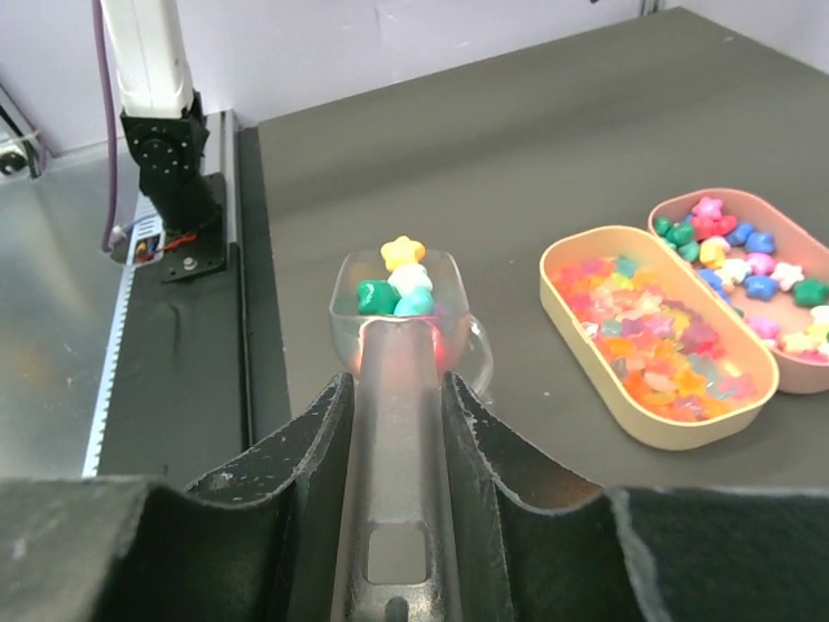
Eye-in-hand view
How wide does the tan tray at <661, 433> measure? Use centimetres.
Maybe 11.4 cm.
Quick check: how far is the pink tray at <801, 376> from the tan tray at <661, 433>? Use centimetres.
About 10.6 cm, straight-line.
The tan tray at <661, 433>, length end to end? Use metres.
It measures roughly 0.194 m.
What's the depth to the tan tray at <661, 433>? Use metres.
Somewhere near 0.318 m.
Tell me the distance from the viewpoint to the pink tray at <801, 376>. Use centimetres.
Maybe 33.1 cm.
